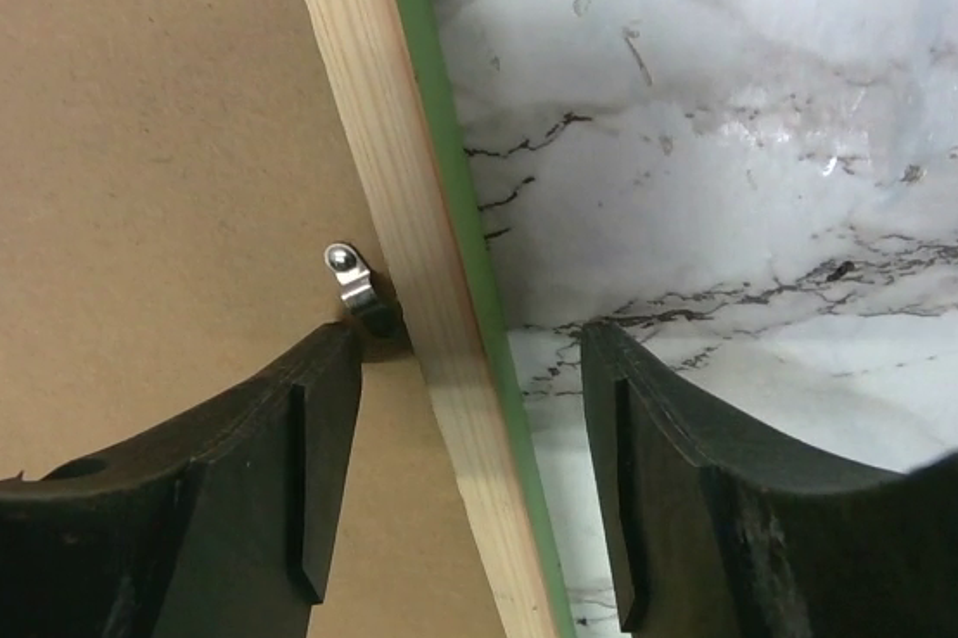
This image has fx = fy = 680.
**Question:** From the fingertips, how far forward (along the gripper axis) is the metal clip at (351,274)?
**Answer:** Approx. 1.2 cm

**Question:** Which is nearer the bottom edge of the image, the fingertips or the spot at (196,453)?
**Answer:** The spot at (196,453)

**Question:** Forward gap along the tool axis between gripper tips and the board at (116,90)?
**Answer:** Approx. 3.1 cm

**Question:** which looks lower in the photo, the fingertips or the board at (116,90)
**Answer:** The fingertips

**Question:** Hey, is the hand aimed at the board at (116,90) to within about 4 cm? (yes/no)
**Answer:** No

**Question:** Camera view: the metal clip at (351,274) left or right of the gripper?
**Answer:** Left

